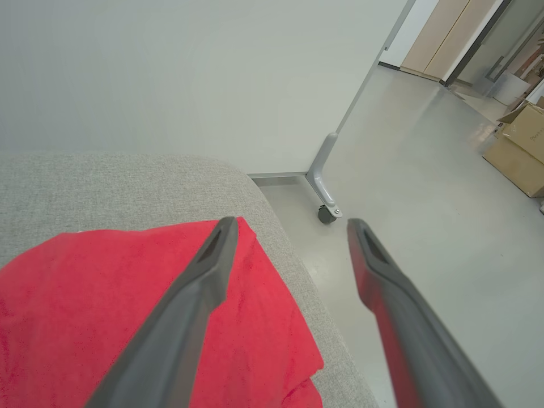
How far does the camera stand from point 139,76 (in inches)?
20.09

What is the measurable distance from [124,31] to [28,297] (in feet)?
1.521

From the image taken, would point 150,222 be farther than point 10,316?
Yes

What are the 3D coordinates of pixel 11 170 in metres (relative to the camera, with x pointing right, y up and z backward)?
(-0.264, 0.034, -0.282)

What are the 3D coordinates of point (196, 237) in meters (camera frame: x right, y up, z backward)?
(-0.058, -0.026, -0.221)

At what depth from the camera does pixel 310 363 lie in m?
0.206

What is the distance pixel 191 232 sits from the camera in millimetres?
223

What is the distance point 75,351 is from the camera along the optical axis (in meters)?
0.145

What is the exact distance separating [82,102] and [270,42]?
37.1 cm

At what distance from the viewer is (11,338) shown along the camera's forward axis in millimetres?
141

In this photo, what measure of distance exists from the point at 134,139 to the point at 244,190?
0.333 metres

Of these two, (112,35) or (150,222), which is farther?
(112,35)

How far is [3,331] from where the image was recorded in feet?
0.464

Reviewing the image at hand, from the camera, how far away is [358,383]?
240 millimetres

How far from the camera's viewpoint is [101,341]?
5.92 inches

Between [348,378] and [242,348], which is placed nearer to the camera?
[242,348]

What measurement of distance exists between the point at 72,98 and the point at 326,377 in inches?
22.68

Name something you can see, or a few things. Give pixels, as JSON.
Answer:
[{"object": "floor", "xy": [429, 238]}]
